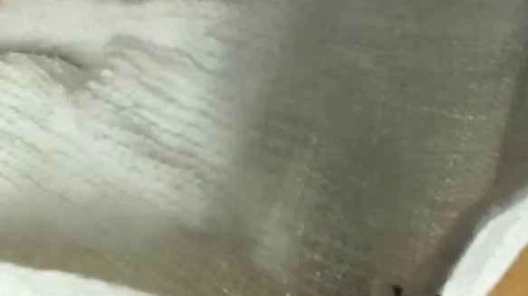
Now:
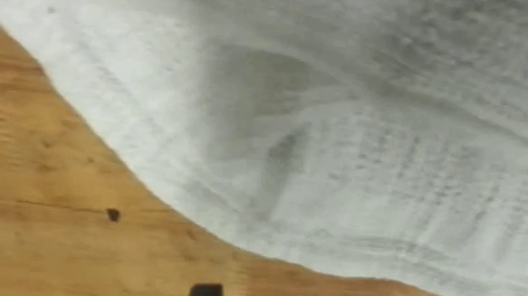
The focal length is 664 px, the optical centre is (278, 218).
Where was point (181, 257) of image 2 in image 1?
out of view
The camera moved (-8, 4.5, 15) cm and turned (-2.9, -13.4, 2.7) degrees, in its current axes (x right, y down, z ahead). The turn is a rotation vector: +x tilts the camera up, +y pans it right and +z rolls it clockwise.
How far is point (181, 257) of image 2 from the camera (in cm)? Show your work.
Match in image 1: out of view, so can't triangulate
Depth ≈ 25.4 cm
